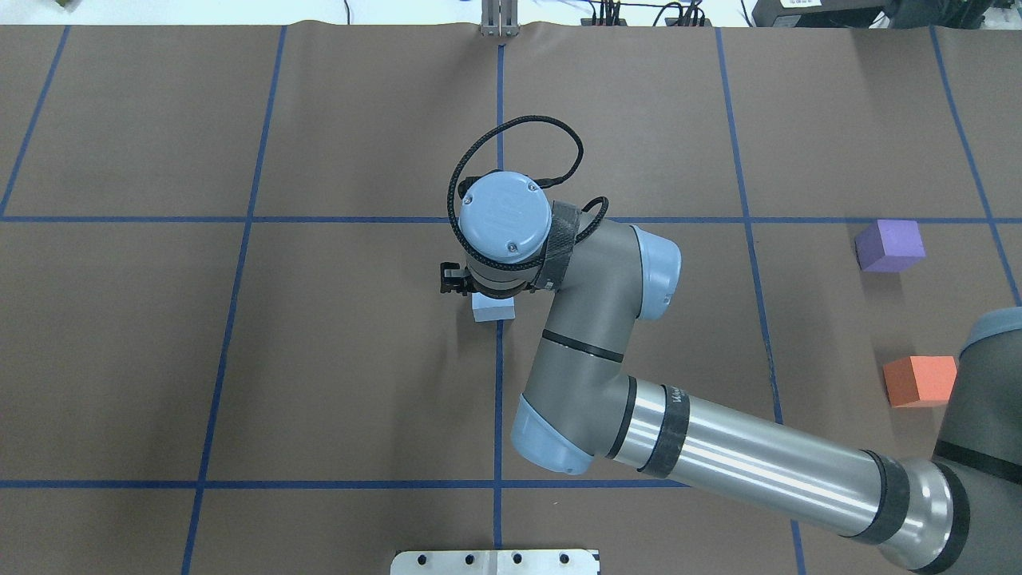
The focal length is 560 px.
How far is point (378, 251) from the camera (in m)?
0.883
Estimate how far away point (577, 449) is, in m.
0.469
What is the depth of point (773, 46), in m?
1.028
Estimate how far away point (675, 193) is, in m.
0.926
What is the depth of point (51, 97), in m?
0.975
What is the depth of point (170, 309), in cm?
83.5
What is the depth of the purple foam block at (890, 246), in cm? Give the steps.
Real size ≈ 8.0 cm
Edge pixels: (890, 220), (890, 271)
Size in pixels = 271 − 220 = 51 px
Depth = focal length × real size / size in pixels = 560 × 8.0 / 51 = 87.8 cm
